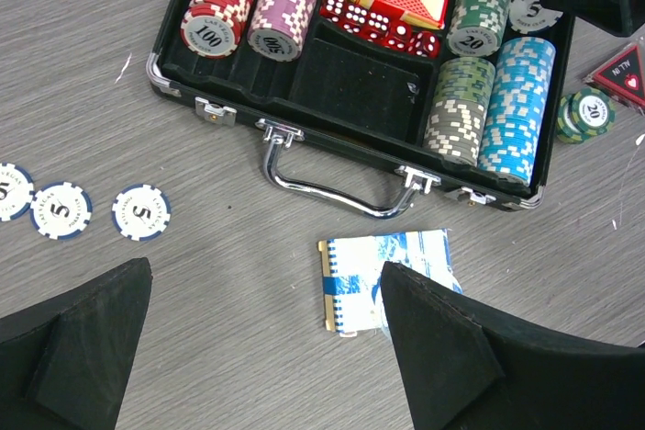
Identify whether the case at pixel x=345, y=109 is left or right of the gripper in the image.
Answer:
right
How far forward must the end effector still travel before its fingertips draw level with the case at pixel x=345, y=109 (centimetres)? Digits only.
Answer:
18.0
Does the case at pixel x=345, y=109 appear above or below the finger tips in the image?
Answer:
above
